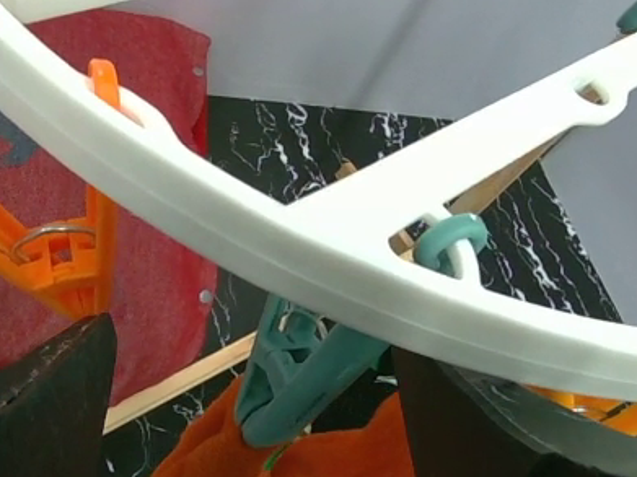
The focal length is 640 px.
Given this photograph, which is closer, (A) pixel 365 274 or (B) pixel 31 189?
(A) pixel 365 274

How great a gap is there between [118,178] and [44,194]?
0.354 metres

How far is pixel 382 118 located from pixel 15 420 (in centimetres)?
80.2

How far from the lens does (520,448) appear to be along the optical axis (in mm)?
82

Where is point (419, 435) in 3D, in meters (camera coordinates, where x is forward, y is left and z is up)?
(0.130, -0.020, -0.040)

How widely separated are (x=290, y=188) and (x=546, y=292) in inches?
13.45

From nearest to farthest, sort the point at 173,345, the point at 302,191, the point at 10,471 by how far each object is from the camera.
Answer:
the point at 10,471 → the point at 173,345 → the point at 302,191

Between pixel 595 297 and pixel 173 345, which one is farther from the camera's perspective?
pixel 595 297

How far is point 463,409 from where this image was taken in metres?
0.104

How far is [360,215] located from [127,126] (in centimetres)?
3.7

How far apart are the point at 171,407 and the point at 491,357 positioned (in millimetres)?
463

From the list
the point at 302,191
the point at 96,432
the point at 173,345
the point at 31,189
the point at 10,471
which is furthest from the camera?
the point at 302,191

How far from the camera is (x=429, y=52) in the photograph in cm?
78.9

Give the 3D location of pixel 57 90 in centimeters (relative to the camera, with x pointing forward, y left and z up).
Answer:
(8.4, 3.5, 2.0)

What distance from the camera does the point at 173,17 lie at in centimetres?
62.9

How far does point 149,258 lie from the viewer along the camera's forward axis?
0.445 m

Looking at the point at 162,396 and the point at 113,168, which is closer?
the point at 113,168

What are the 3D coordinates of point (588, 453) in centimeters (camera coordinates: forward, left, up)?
(7.8, -3.2, -2.6)

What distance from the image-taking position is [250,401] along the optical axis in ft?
0.476

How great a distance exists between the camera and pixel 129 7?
1.949 feet

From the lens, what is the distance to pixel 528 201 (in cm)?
88.5

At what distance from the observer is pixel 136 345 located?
43.5cm

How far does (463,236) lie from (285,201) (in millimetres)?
598
